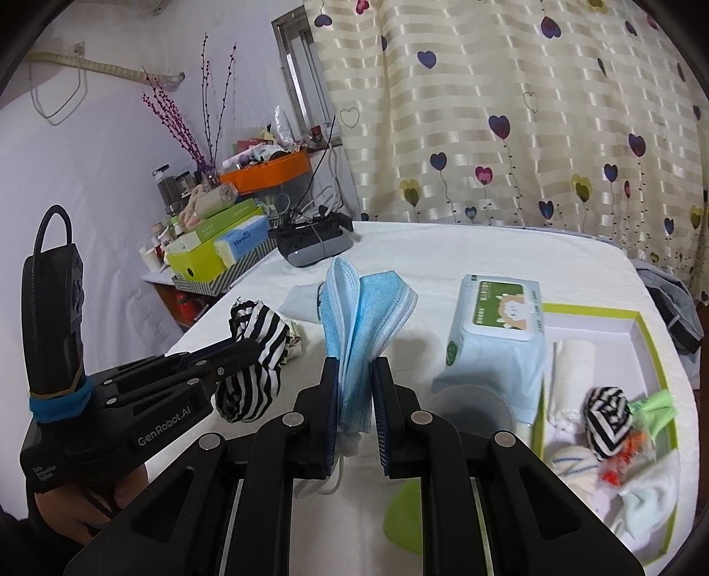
**Question:** Tell me the distance between the camera and the crowded shelf @ 208,270. [cm] Roughly is fine. Digits only.
**Answer:** 58

**Question:** Which of the spot at 312,295 and the blue masks @ 359,319 is at the greater distance from the camera?
**Answer:** spot at 312,295

**Question:** Say the depth of the spot at 310,397. [cm] Roughly is fine. Digits only.
**Answer:** 9

**Question:** Would you say the spot at 125,260 sits under 190 centimetres away from the camera? Reply YES or NO.
**Answer:** YES

**Question:** Can you tell how far the spot at 302,315 is from the camera? [cm] Roughly is fine. Digits only.
**Answer:** 36

